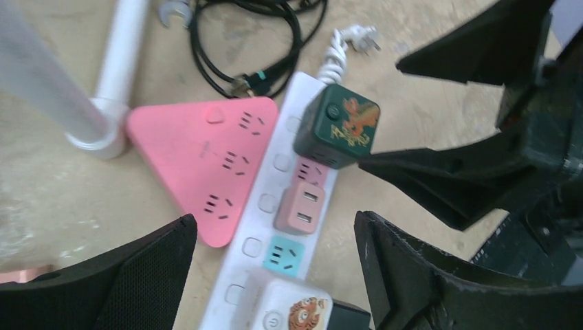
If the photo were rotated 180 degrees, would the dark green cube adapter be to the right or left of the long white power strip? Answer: left
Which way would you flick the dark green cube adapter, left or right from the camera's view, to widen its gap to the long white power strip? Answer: right
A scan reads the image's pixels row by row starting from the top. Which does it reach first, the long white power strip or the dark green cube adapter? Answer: the dark green cube adapter
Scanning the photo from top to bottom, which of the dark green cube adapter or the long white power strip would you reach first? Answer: the dark green cube adapter
